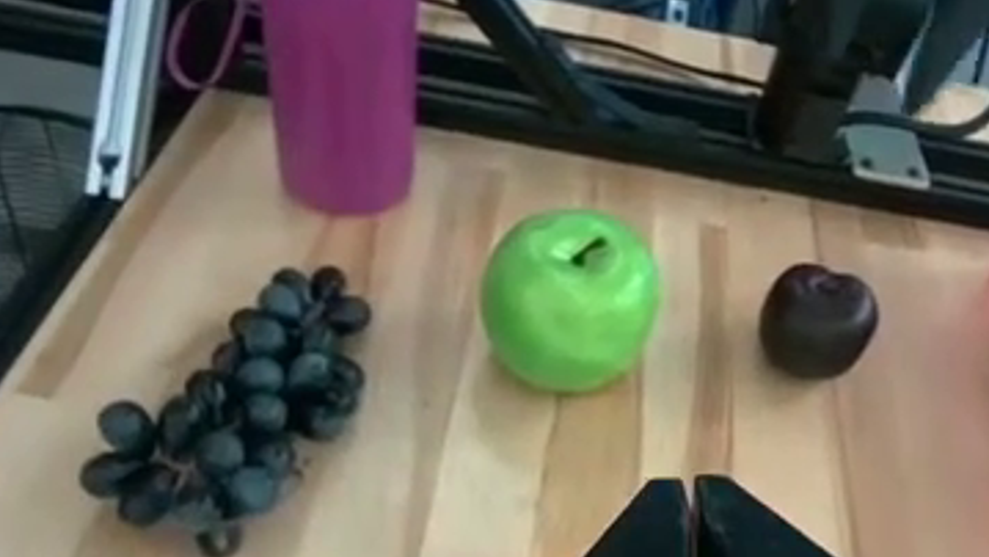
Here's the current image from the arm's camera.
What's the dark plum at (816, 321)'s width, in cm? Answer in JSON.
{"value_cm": 5.5}
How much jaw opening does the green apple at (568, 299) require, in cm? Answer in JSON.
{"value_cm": 7.8}
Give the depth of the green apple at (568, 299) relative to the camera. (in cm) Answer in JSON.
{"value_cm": 37.8}
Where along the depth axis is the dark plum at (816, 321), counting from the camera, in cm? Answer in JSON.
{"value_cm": 42.8}
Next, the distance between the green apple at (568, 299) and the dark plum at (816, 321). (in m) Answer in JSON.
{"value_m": 0.126}
